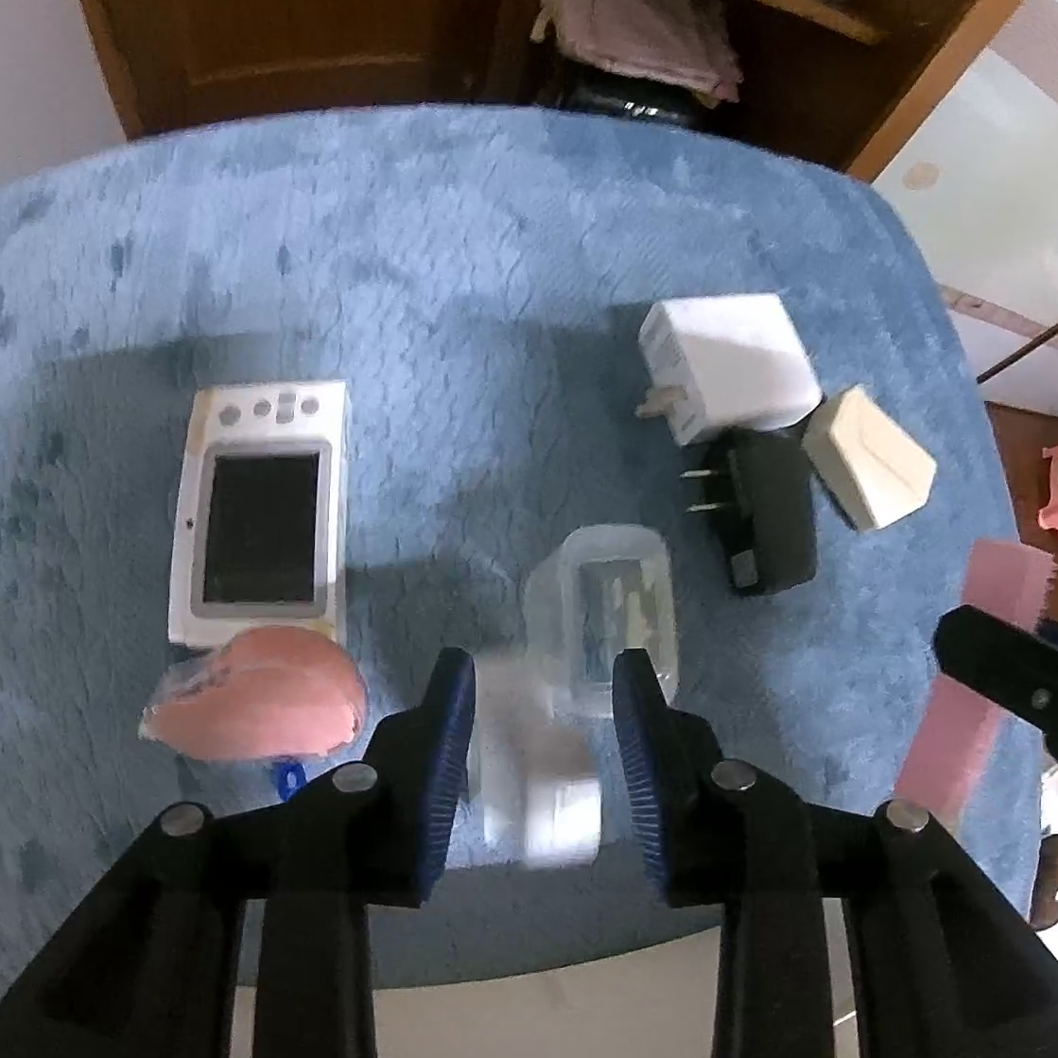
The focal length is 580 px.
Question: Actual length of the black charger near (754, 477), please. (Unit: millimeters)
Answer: 59 millimeters.

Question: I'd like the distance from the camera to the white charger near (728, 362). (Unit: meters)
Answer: 0.20 meters.

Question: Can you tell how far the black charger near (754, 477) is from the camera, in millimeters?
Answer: 195 millimeters.

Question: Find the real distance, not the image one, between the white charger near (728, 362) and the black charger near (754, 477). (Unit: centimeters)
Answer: 4 centimeters.

